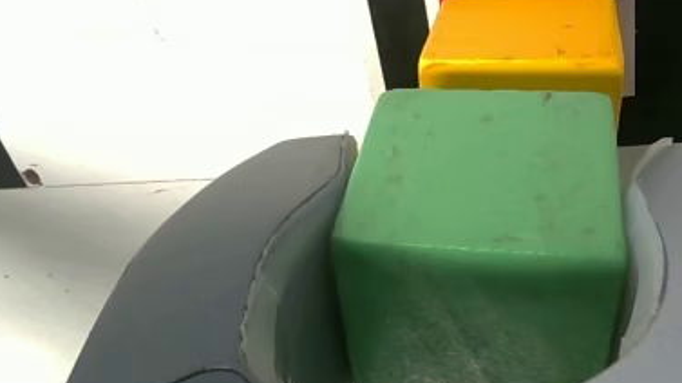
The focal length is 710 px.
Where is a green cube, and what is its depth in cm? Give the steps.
Location: (482, 253)
Edge pixels: (333, 252), (626, 252)
Size in the image = 626 − 333 = 293 px
True size ≈ 3.8 cm
Distance = focal length × true size ÷ size in the image = 710 × 3.8 ÷ 293 = 9.2 cm
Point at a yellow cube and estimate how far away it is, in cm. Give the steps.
Location: (511, 40)
Edge pixels: (432, 26), (624, 55)
Size in the image = √((624 − 432)² + (55 − 26)²) = 194 px
True size ≈ 4.2 cm
Distance = focal length × true size ÷ size in the image = 710 × 4.2 ÷ 194 = 15.4 cm
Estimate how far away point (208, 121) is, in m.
0.27
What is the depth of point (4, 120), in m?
0.29
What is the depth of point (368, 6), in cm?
22.4
